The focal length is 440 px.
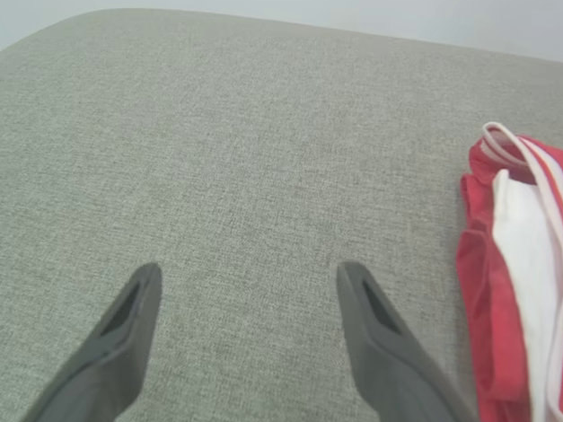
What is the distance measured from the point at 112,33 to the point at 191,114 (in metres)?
0.180

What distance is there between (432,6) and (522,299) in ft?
1.713

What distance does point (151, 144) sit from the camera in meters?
0.241

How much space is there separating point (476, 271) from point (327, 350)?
67mm

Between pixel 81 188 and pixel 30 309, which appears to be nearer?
pixel 30 309

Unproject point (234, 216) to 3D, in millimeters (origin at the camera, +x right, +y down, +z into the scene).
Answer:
(-22, 3, 203)

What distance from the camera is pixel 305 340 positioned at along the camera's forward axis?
160 mm

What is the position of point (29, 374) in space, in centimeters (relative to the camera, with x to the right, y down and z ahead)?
(-9.1, 5.9, 14.4)

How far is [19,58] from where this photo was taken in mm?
348

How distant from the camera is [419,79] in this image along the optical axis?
12.87 inches

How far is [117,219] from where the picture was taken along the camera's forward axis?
198mm

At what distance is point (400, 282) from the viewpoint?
182 mm

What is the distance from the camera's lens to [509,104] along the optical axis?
30.5 cm

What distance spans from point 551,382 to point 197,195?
6.27 inches

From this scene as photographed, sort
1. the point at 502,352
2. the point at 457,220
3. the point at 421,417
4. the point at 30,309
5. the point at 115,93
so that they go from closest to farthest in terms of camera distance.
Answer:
the point at 421,417 → the point at 502,352 → the point at 30,309 → the point at 457,220 → the point at 115,93

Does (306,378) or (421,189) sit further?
(421,189)

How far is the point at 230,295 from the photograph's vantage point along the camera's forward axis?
172 mm

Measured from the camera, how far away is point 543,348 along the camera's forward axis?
13.7 centimetres

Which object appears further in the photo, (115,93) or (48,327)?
(115,93)

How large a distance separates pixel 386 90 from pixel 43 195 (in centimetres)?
22.4

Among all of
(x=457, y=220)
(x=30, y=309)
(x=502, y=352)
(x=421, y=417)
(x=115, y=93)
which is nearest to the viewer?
(x=421, y=417)

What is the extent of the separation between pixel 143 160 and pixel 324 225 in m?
0.103

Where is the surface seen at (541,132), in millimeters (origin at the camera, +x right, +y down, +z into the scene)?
(155, -46, 276)
